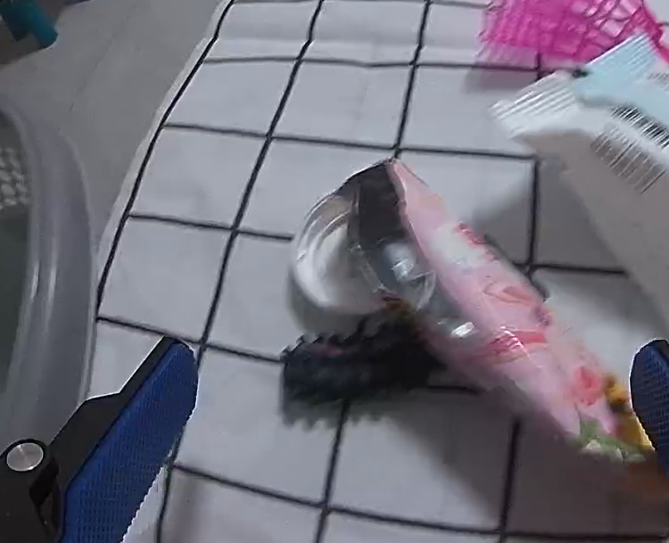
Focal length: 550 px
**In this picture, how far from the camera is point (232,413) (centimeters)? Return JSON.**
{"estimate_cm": 15.5}

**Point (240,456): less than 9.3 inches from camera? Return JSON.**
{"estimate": true}

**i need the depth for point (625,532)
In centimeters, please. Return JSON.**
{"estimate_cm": 11.8}

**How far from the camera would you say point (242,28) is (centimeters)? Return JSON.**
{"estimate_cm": 22.2}

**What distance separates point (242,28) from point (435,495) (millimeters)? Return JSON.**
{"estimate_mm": 199}

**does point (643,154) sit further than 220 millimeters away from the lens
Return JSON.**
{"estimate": false}

